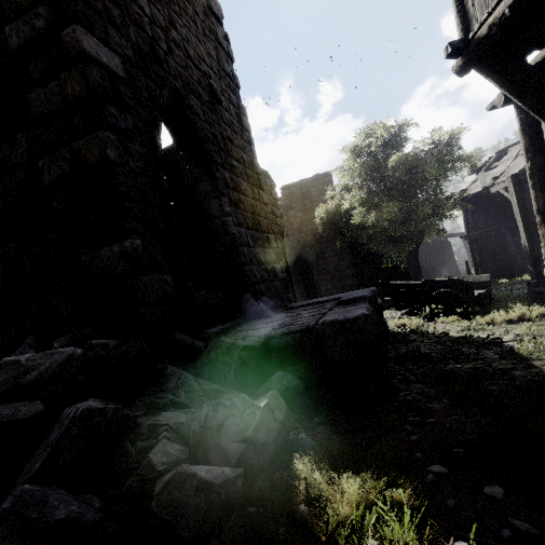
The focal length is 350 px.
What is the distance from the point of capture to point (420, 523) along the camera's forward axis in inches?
65.6

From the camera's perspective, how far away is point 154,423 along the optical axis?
256cm

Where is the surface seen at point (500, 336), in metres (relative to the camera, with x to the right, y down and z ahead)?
(4.65, 1.31, 7.04)

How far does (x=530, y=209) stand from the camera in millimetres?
22184

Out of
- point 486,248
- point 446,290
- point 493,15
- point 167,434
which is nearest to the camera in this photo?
point 167,434

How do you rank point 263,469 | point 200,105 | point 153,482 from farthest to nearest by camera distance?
point 200,105, point 263,469, point 153,482

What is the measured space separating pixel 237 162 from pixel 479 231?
2325cm

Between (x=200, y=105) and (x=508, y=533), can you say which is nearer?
(x=508, y=533)

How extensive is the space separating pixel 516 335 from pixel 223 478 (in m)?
7.27

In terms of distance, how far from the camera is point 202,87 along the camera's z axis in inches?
284

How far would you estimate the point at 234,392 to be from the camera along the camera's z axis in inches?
127

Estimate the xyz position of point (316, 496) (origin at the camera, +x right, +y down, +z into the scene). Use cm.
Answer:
(22, 113, 171)

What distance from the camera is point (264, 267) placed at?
822 centimetres

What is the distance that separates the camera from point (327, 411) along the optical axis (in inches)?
128

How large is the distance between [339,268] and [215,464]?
2604cm

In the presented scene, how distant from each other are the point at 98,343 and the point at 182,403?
37.4 inches

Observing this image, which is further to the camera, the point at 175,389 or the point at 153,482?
the point at 175,389

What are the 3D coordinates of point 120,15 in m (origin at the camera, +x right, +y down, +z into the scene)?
(-2.14, -3.59, 4.94)

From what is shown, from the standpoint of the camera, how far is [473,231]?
25749 mm

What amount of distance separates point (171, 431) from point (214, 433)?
1.48 ft

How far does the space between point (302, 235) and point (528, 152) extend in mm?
20546

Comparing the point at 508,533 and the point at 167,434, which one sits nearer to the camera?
the point at 508,533

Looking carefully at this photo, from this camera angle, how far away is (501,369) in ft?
14.4
